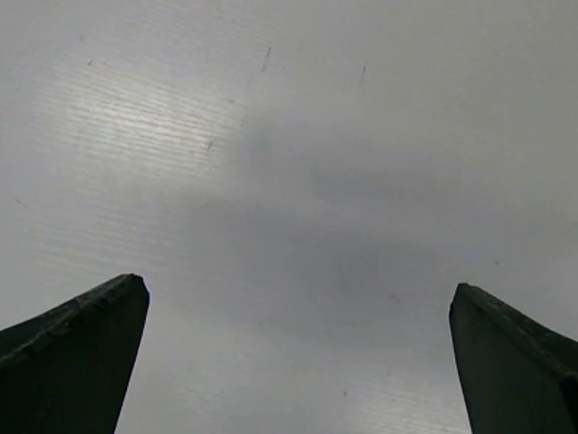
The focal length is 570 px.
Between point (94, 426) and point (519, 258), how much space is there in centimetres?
34.3

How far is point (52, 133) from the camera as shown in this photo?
36.3 cm

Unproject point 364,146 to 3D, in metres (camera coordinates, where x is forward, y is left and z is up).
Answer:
(0.378, -0.051, 0.047)

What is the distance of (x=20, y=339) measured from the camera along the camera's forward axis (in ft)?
0.330

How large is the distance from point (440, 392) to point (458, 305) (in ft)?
0.944

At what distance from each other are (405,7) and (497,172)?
12.7 centimetres

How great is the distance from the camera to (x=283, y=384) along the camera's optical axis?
0.392m

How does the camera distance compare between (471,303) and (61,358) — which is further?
(471,303)

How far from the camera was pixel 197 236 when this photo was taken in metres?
0.376

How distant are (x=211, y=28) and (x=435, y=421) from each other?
1.024 feet

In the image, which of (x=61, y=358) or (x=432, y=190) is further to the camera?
(x=432, y=190)

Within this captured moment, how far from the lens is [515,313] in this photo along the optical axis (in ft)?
0.383

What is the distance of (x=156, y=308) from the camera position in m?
0.380

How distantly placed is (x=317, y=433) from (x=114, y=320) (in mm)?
302

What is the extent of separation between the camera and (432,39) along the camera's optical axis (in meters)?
0.373

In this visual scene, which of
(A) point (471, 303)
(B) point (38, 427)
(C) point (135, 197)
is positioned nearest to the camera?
(B) point (38, 427)

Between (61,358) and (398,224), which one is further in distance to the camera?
(398,224)

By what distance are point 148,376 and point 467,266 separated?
23.2cm

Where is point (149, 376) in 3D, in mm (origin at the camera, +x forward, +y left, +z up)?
(385, 93, -108)

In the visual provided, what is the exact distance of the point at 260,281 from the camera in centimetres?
38.3

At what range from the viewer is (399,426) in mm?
403

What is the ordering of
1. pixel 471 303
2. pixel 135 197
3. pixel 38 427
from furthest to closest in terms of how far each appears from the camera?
pixel 135 197 → pixel 471 303 → pixel 38 427

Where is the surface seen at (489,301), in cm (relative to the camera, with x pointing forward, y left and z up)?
(12.4, -4.5, -1.9)
